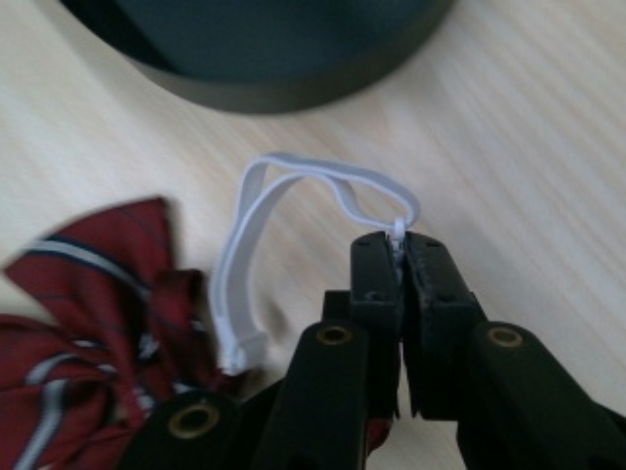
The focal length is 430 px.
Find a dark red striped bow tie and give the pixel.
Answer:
(65,331)

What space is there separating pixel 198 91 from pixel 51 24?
0.075 meters

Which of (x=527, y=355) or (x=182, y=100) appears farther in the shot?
(x=182, y=100)

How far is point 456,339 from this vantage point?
0.237 feet

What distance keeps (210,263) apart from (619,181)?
0.148m

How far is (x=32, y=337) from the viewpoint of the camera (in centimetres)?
15.7

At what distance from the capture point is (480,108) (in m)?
0.148

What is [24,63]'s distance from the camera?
0.556 ft

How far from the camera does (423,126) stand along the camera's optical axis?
15.0 cm

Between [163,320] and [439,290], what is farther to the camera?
[163,320]

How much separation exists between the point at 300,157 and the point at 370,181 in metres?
0.028

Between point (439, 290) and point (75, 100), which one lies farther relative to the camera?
point (75, 100)

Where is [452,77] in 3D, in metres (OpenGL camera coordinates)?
(0.051, 0.057, -0.150)

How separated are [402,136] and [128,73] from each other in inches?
4.11

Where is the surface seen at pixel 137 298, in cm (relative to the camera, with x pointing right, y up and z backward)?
(-6.1, -2.2, -15.5)

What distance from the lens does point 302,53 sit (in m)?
0.156

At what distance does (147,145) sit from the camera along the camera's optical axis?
6.37 inches

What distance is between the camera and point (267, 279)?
0.153m
